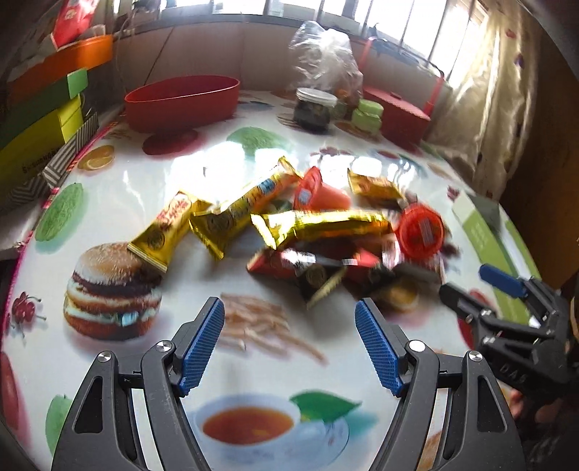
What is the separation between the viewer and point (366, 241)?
0.193 meters

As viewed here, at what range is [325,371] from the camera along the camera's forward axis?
123 millimetres

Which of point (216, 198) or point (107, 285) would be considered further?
point (216, 198)

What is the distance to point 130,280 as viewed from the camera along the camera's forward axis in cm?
13.2

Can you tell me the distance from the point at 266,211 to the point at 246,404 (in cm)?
15.2

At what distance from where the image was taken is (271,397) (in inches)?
4.25

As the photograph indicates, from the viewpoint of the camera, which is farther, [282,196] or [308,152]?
[308,152]

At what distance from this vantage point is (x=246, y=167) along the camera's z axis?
0.235 m

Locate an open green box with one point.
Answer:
[488,232]

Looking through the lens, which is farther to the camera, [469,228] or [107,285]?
[469,228]

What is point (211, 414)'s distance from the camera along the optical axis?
0.094 m

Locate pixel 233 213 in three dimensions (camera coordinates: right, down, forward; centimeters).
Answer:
(-4.0, -2.2, 16.0)

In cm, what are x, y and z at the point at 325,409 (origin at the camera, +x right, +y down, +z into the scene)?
(2.3, 10.1, 10.7)

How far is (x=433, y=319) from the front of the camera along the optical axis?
156mm

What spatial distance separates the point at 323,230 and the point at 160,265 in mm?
120

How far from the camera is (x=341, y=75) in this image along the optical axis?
14.17 inches

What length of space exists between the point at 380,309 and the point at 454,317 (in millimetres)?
90

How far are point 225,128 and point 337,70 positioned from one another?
272mm

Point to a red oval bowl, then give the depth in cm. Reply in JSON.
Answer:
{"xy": [181, 100], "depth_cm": 23.6}

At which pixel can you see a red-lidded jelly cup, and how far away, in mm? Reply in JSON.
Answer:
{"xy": [421, 230], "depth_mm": 164}
